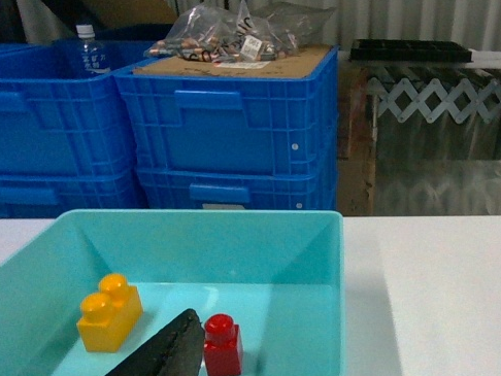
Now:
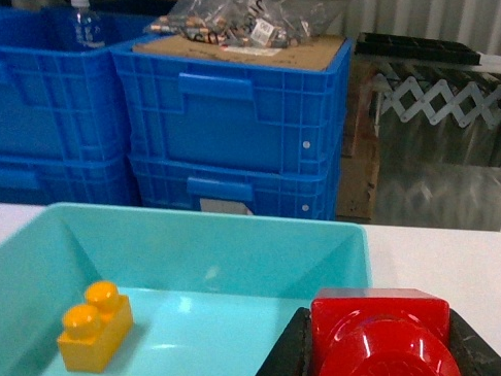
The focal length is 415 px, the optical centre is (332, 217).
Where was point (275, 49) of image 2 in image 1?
[264, 62]
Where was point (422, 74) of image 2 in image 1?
[417, 75]
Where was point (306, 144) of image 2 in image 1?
[295, 146]
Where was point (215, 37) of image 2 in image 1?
[209, 55]
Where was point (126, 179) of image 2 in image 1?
[134, 191]
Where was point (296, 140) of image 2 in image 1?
[285, 143]
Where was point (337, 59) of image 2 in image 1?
[319, 66]
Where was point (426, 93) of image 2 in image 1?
[420, 92]
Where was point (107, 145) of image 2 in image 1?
[115, 160]
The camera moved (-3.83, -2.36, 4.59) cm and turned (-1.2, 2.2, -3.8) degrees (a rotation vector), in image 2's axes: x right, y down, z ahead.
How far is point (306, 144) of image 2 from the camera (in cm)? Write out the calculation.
In image 1: (295, 146)
Lens distortion: small
Without the rotation = (295, 146) rotated by (1.2, -2.2, 3.8) degrees = (284, 134)
Disparity in x = 284 - 306 = -22 px
Pixels from centre = 284 - 332 = -48 px
Depth = (focal length * move right - pixels from centre * move ahead) / disparity = (415 * (-3.83) - (-48) * 4.59) / (-22) = (-1589.45 - (-220.32)) / (-22) = -1369.13 / (-22) = 62.2 cm
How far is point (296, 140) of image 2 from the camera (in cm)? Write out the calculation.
In image 1: (285, 143)
Lens distortion: small
Without the rotation = (285, 143) rotated by (1.2, -2.2, 3.8) degrees = (274, 130)
Disparity in x = 274 - 296 = -22 px
Pixels from centre = 274 - 332 = -58 px
Depth = (focal length * move right - pixels from centre * move ahead) / disparity = (415 * (-3.83) - (-58) * 4.59) / (-22) = (-1589.45 - (-266.22)) / (-22) = -1323.23 / (-22) = 60.1 cm
